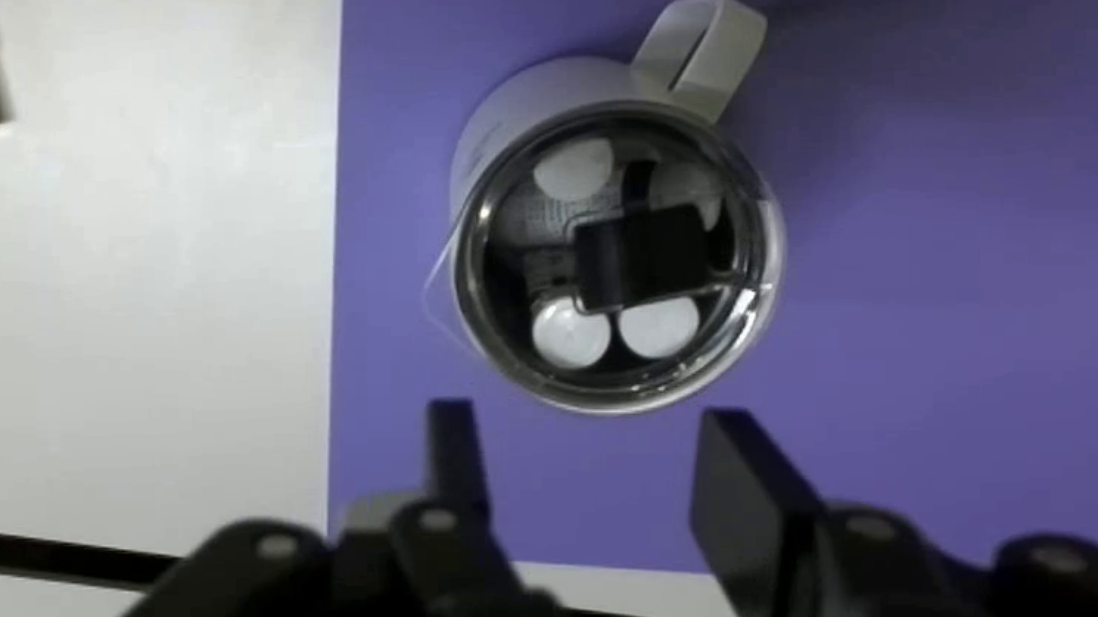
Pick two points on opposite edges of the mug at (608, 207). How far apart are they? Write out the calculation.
Real size ≈ 8.0 cm
Endpoints: (454, 221), (770, 194)
Apparent size = √((770 − 454)² + (221 − 194)²) = 317 px
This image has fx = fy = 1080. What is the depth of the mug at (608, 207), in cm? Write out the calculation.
Depth = focal length × real size ÷ apparent size = 1080 × 8.0 ÷ 317 = 27.3 cm
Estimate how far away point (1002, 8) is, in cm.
34.6
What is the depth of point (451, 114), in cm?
36.5
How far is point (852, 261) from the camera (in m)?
0.381
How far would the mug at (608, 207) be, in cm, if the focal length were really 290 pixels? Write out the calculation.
Depth = focal length × real size ÷ apparent size = 290 × 8.0 ÷ 317 = 7.3 cm
